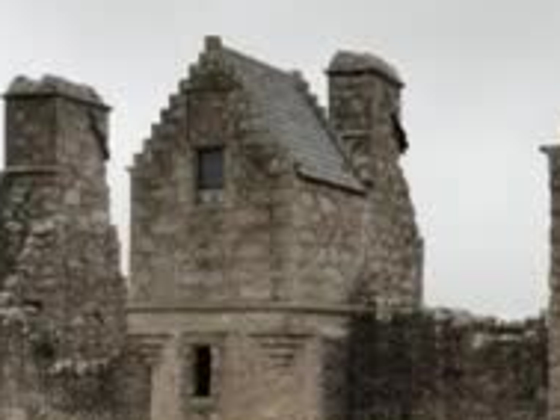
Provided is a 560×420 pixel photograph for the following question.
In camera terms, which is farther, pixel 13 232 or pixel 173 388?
pixel 13 232

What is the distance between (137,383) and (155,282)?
289cm

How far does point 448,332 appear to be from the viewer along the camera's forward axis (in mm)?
15013

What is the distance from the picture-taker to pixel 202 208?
14.8 m

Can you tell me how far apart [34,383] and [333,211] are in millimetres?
5166

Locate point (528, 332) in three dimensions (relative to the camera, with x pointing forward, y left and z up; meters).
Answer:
(14.69, -2.61, -1.29)

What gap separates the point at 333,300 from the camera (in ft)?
48.8

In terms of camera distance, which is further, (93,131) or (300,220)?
(93,131)

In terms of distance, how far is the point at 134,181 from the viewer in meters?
15.1

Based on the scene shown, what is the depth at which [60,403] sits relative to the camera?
58.6 ft

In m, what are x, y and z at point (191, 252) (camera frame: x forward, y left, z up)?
(14.80, 0.92, -0.45)

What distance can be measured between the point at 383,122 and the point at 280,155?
3.35 m

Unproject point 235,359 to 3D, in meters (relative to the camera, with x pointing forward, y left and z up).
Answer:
(14.51, 0.45, -1.54)

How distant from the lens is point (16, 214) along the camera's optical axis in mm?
20092

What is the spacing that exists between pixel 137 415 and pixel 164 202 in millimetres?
3668

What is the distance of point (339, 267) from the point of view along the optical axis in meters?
15.1

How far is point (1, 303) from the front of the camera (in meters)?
19.0

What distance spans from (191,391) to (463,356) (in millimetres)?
2904

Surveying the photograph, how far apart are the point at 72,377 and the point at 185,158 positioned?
425 cm

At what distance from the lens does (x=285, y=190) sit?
14.4 m

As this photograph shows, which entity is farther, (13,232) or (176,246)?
(13,232)
